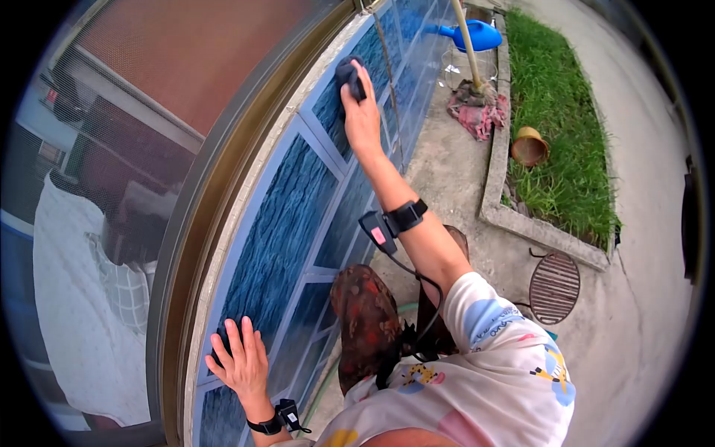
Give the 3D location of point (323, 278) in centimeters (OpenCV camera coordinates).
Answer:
(-6.1, 11.7, 50.6)

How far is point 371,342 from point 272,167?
407mm

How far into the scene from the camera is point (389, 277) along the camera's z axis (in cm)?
89.1

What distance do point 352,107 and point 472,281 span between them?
0.281 metres

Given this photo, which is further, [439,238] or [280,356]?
[280,356]

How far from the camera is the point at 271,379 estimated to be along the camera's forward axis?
0.420 m

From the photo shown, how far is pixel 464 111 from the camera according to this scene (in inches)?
33.92

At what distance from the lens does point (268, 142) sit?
0.802 feet

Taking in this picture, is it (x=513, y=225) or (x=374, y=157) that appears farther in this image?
(x=513, y=225)

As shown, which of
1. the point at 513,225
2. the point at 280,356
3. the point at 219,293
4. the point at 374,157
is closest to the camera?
the point at 219,293

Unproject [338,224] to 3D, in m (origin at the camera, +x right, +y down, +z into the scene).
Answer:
(-0.025, -0.002, 0.481)

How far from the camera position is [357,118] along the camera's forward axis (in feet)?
0.935

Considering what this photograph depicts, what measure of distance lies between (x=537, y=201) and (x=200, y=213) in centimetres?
102.2

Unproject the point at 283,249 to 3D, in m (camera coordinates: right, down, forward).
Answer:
(-0.099, 0.035, 0.326)

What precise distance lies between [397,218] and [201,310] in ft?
0.960

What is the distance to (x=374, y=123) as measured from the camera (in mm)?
297

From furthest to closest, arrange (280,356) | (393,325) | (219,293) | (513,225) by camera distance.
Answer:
(513,225), (393,325), (280,356), (219,293)

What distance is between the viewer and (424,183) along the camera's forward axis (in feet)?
3.034

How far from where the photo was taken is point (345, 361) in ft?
1.496

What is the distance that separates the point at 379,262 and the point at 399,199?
24.40 inches

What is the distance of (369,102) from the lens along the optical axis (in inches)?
11.39

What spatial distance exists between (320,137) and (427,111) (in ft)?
2.931

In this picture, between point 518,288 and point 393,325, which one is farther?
point 518,288
